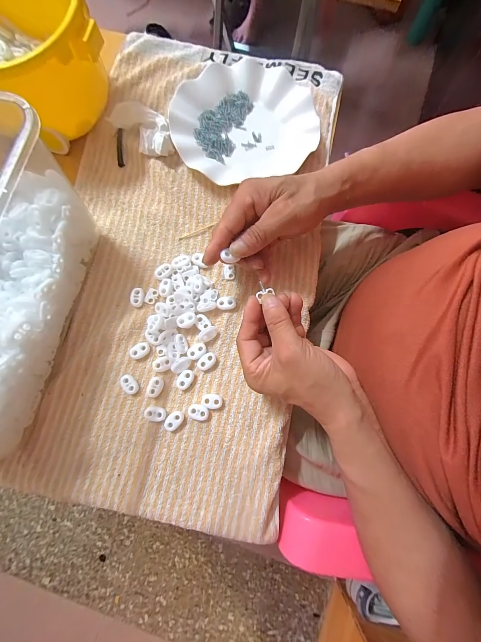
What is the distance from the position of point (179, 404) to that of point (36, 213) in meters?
0.226

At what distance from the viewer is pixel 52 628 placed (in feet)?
3.582

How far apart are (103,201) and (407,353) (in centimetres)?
38.2

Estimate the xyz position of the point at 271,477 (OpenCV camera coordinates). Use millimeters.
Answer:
(32, 163, 276)

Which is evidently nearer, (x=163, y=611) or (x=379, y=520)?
(x=379, y=520)

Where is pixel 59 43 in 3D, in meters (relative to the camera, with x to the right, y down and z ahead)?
(-0.175, -0.268, 0.269)

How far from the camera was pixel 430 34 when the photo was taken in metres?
1.017

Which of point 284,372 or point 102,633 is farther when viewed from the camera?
point 102,633

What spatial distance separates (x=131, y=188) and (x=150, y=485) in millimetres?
347

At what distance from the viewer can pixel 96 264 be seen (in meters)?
0.326

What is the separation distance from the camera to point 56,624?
3.637 feet

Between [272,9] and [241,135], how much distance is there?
1080mm

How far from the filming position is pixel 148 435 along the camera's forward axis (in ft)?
0.945

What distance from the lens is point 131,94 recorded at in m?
0.377

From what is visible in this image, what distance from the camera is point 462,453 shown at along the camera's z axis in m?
0.193

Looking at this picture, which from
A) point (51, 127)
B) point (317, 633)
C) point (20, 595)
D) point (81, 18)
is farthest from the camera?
point (20, 595)

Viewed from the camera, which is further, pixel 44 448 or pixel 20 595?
pixel 20 595

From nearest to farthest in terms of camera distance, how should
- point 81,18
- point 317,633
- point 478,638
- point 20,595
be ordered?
1. point 478,638
2. point 81,18
3. point 317,633
4. point 20,595

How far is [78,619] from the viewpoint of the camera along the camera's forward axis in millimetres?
1146

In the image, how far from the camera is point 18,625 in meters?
1.059

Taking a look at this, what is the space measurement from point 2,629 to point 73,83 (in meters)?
1.756

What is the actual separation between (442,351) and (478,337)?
0.025 m

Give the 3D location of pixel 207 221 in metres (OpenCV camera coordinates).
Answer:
(-0.040, -0.121, 0.333)
